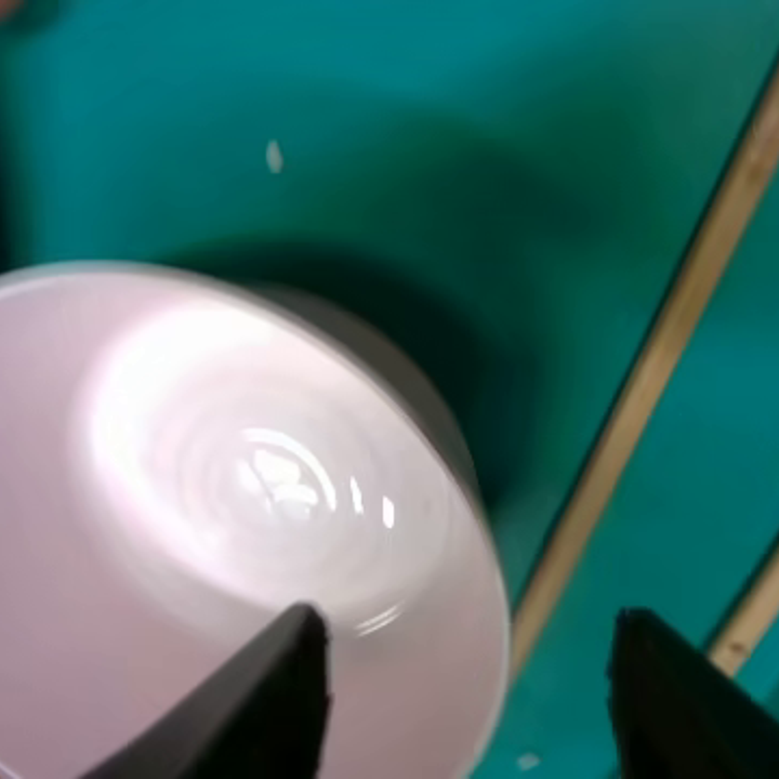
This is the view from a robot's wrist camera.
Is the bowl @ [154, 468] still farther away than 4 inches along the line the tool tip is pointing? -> no
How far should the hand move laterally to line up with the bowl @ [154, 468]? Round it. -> I'd say 3 inches left.
